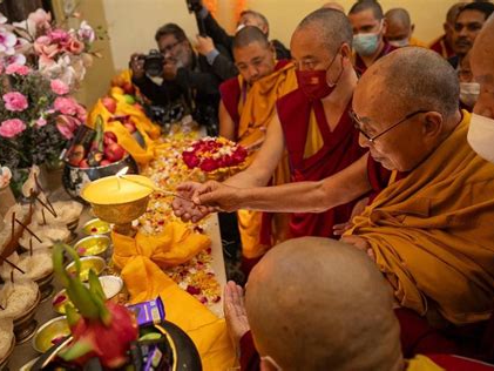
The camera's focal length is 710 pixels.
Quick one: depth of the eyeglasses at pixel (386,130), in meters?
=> 1.45 metres or so.
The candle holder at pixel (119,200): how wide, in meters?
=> 0.15 metres, roughly.
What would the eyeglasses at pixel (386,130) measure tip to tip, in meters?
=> That's around 0.16 metres.
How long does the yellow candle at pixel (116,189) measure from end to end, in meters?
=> Somewhere around 0.16 metres.
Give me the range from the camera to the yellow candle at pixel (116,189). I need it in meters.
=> Roughly 1.63 metres from the viewpoint.
